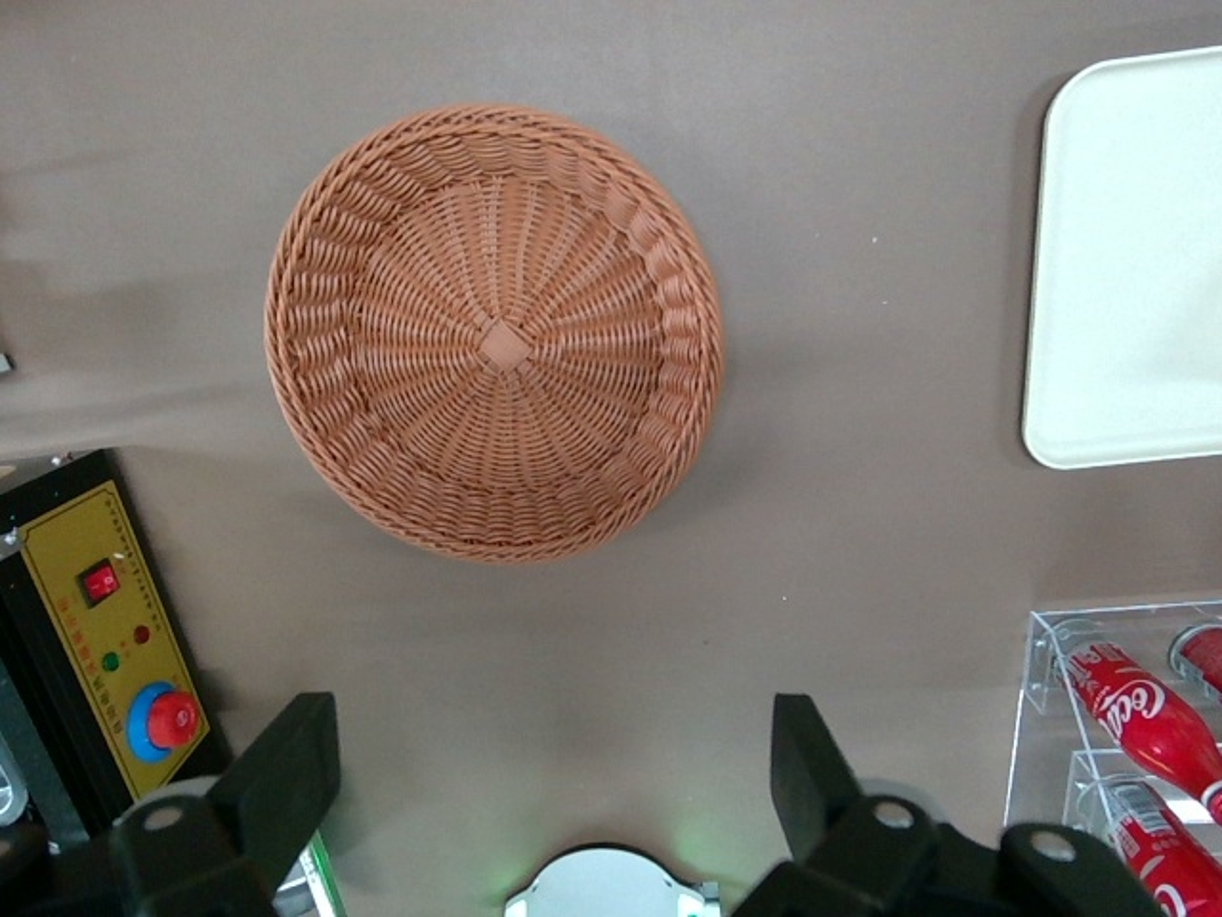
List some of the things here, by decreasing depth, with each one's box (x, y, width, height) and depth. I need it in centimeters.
clear plastic bin: [1004, 602, 218, 254], 62.5 cm
black and yellow machine: [0, 451, 231, 395], 51.1 cm
white plastic tray: [1023, 48, 199, 420], 50.8 cm
round wicker basket: [265, 107, 457, 455], 50.5 cm
red soda can: [1054, 619, 168, 204], 47.9 cm
red soda can: [1102, 779, 120, 138], 47.0 cm

